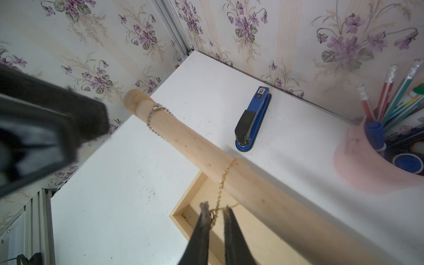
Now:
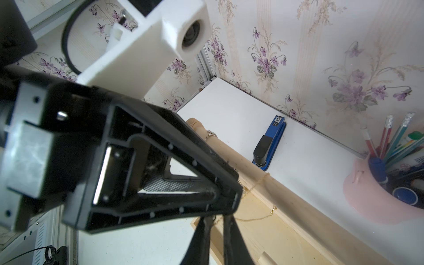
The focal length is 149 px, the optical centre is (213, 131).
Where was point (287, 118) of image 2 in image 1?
[272, 89]
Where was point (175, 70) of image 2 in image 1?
[144, 45]
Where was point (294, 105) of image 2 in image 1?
[279, 73]
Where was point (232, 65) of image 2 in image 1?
[208, 32]
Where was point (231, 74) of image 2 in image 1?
[209, 45]
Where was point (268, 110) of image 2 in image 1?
[251, 82]
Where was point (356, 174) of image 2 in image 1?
[348, 144]
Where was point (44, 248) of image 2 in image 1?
[15, 259]
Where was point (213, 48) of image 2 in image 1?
[185, 14]
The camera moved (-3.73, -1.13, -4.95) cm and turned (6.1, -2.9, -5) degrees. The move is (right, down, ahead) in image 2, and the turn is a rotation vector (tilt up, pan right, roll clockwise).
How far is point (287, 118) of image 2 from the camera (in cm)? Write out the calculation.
Same point in image 1: (272, 89)
Lens distortion: small
Corrected for the turn = (272, 89) rotated by (-6.1, 2.9, 5) degrees = (282, 111)
Shift in y = 111 - 118 = -7 px, too small to triangulate
Depth ≈ 43.9 cm
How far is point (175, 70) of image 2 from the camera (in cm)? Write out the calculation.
Same point in image 1: (144, 45)
Lens distortion: small, but non-square pixels can throw off triangulation
Depth ≈ 62.8 cm
